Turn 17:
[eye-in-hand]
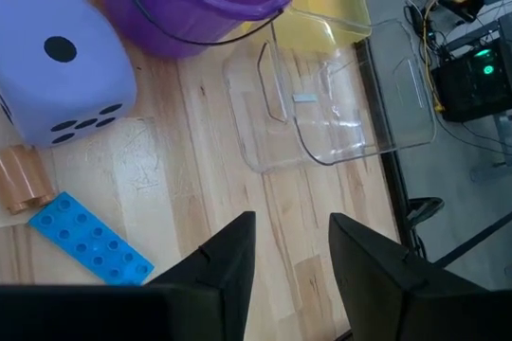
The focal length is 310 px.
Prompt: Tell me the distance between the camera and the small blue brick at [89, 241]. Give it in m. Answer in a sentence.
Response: The depth of the small blue brick at [89, 241] is 0.243 m.

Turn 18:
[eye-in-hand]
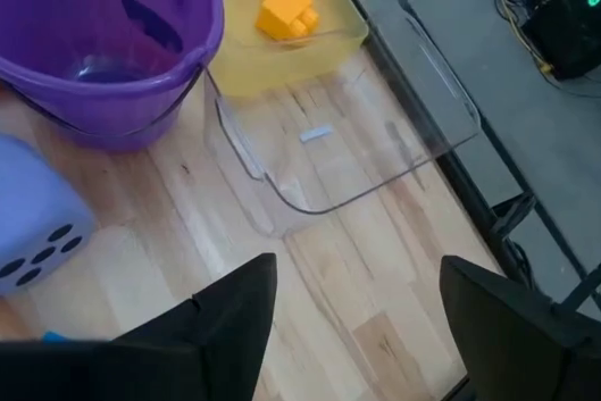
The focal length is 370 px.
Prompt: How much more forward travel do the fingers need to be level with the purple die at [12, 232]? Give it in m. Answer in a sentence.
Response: Moving straight along its axis, the tool tip reaches the level of the purple die at [12, 232] after 0.103 m.

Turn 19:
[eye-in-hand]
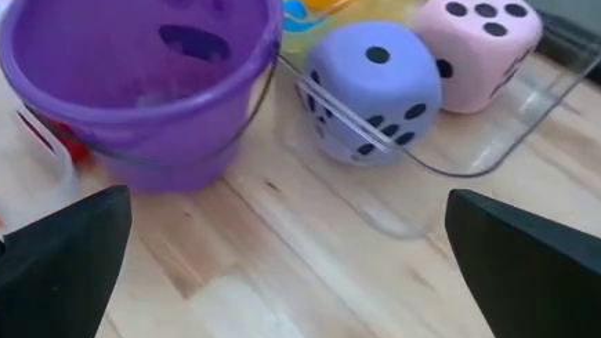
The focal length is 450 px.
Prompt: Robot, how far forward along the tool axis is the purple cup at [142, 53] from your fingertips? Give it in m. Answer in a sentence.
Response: The approach-axis offset between the TCP and the purple cup at [142, 53] is 0.270 m.

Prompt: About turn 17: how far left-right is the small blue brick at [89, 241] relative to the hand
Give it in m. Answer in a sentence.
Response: The TCP must translate sideways to align with the small blue brick at [89, 241], by 0.150 m to the left.

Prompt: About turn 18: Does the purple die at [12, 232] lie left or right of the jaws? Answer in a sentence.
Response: Relative to the gripper, the purple die at [12, 232] is on the left.

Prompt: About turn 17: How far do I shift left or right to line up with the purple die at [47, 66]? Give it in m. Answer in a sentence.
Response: The lateral move that lines the hand up with the purple die at [47, 66] is 0.143 m to the left.

